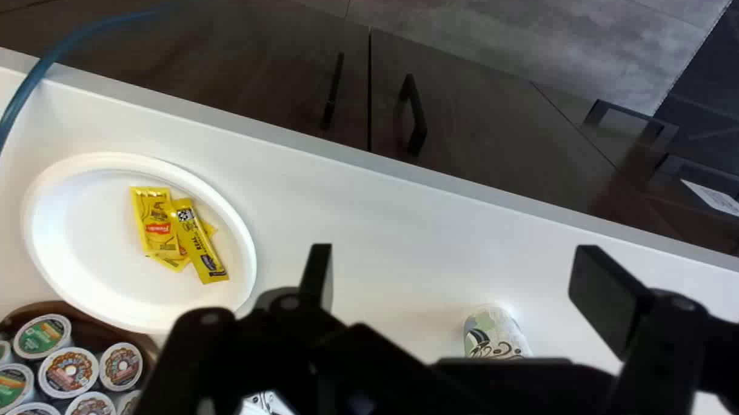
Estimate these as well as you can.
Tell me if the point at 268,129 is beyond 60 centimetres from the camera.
no

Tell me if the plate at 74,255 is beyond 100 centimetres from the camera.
no

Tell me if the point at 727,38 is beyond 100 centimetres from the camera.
yes

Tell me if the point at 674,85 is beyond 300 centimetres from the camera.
no

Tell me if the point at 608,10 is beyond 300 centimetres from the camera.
no

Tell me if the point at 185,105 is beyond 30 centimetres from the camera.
yes

